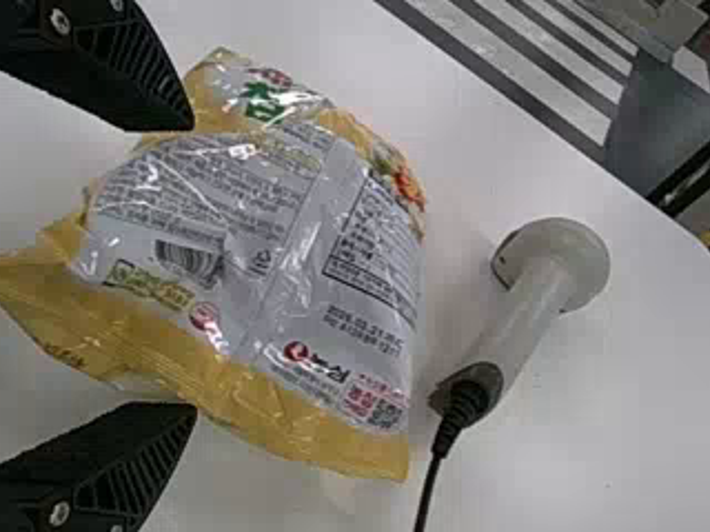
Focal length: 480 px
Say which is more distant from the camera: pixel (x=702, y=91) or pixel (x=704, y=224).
pixel (x=702, y=91)
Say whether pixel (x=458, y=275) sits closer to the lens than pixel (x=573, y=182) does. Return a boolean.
true
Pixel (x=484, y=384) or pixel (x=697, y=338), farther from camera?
pixel (x=697, y=338)
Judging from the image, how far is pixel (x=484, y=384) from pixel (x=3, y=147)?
0.280 m
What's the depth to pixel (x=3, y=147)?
0.261 m
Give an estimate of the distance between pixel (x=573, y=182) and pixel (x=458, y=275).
0.261 m
